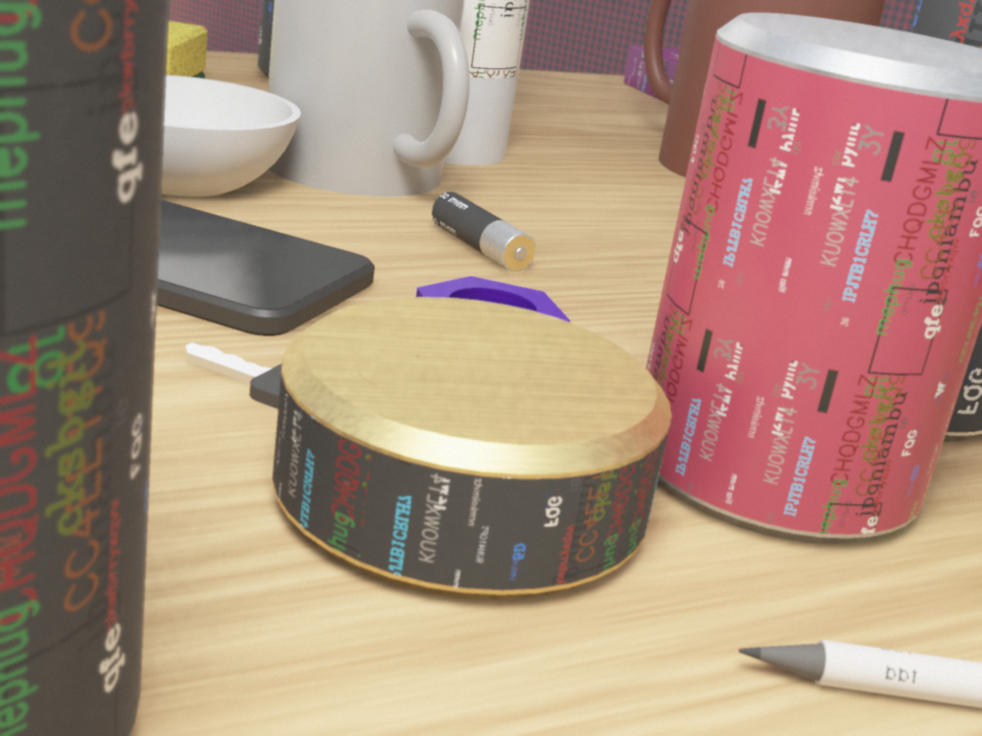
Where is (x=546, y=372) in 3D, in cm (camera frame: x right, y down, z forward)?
(1.2, 0.1, 27.0)

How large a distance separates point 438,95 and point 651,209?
109 millimetres

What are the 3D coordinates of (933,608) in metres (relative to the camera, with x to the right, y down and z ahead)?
(0.096, 0.052, 0.271)

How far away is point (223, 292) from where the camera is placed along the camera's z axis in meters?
0.358

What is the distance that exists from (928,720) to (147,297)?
0.164 metres

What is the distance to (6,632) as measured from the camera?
153mm

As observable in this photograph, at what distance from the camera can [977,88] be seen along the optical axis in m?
0.247

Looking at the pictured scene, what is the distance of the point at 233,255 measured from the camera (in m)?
0.389

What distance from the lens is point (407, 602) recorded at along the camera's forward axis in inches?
9.60

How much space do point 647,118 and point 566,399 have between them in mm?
510

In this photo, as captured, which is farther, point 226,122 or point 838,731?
point 226,122

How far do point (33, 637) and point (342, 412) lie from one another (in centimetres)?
9.3

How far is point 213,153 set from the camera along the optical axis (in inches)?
17.32

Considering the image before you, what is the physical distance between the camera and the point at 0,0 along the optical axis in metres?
0.123

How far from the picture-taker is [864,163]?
0.824 feet

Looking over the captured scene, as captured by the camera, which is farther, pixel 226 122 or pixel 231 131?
pixel 226 122

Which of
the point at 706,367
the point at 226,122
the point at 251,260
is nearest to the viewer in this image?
the point at 706,367
